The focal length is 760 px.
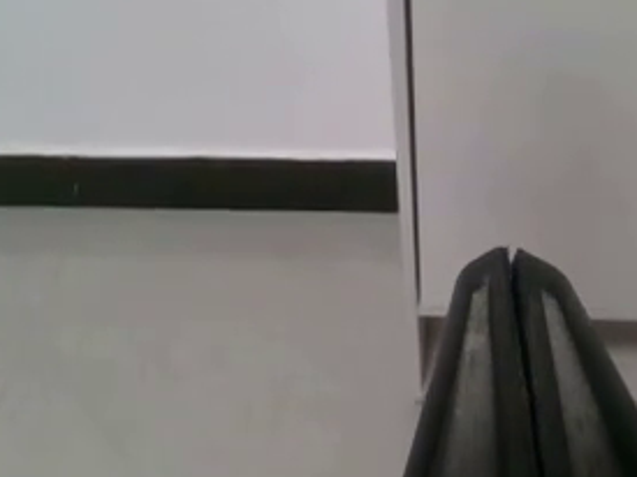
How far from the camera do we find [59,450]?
73.3 cm

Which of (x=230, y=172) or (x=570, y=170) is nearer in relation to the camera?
(x=570, y=170)

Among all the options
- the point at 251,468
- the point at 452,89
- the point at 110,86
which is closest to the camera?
the point at 452,89

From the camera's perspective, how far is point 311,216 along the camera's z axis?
2.895 ft

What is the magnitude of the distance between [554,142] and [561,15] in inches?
3.44

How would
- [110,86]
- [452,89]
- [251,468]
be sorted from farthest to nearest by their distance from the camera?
[110,86] > [251,468] > [452,89]

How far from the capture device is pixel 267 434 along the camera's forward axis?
2.343ft

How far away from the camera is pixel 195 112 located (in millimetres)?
834

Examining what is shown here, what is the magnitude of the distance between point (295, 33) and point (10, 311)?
0.414 metres

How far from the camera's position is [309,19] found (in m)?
0.745

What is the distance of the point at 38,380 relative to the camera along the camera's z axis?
0.788m

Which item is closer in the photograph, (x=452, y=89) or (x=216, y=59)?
(x=452, y=89)

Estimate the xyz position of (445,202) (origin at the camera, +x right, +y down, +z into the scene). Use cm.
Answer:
(8.8, -2.5, 52.0)

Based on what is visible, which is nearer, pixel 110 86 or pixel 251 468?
pixel 251 468

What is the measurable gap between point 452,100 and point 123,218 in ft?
1.798

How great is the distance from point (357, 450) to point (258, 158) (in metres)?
0.340

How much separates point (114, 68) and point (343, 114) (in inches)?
9.03

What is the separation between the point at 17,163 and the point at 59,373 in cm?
25.2

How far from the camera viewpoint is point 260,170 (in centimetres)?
86.4

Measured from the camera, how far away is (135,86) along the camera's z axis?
2.710 ft

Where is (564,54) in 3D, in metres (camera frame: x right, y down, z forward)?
(0.141, -0.107, 0.431)

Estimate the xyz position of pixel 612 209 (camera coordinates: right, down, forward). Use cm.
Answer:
(20.4, -2.1, 50.7)

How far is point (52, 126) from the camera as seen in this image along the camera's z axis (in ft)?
2.864
